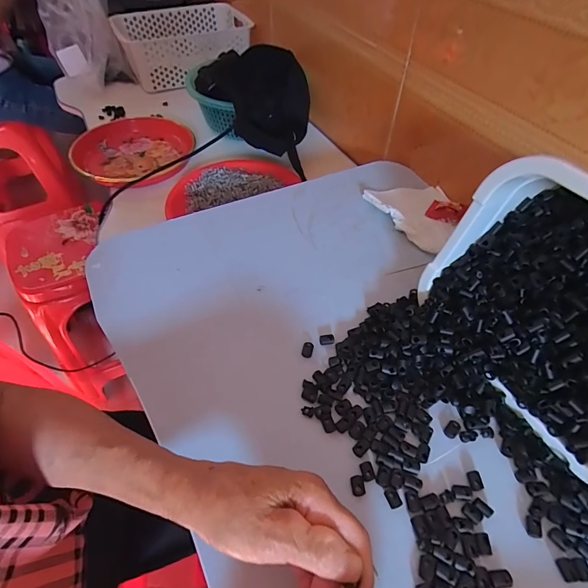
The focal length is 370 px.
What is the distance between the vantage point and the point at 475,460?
1.070 feet

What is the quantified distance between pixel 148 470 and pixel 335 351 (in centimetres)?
20.7

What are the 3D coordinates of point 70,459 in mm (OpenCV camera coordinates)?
(-166, 123, 273)

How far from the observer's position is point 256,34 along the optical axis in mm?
932

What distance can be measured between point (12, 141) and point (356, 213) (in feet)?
4.50

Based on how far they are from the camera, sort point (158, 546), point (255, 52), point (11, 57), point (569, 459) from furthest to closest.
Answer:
1. point (11, 57)
2. point (255, 52)
3. point (158, 546)
4. point (569, 459)

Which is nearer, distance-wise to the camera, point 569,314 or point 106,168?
point 569,314

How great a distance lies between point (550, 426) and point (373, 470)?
16.0cm

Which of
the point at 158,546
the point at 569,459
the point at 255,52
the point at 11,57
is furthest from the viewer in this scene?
the point at 11,57

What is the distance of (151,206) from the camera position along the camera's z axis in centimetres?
65.8

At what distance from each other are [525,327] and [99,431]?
0.37 m

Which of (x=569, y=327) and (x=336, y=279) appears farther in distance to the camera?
(x=336, y=279)

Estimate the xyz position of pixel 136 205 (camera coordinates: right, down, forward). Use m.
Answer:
(-0.279, -0.156, 0.652)

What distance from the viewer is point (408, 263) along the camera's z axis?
46.9 cm

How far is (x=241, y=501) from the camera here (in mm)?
216

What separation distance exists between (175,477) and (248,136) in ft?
1.99

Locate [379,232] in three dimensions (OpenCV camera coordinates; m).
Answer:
(0.117, -0.085, 0.507)

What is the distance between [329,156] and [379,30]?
0.93 meters

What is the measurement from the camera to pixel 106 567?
16.24 inches

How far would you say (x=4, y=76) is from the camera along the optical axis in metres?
1.19

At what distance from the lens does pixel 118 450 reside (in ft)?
0.87

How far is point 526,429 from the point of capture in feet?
1.09

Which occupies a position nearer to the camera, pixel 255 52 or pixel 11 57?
pixel 255 52
